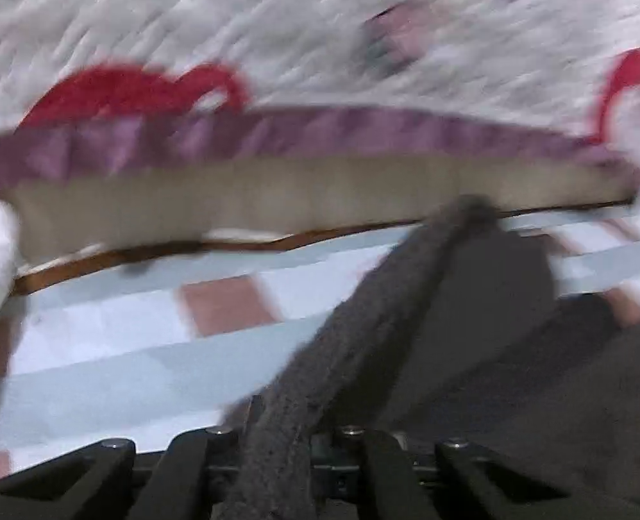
How far back from the lens is the striped bed sheet @ [121, 350]? Roughly is fine.
About 309 millimetres.

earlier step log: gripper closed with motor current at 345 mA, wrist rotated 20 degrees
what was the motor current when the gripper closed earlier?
345 mA

I need the depth offset of pixel [616, 219] relative to pixel [202, 254], please. Roughly is fine.
About 274 millimetres.

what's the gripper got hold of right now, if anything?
a dark grey cloth

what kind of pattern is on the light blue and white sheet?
stripes with brownish-pink blocks

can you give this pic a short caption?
robot gripper handling fabric on a bed

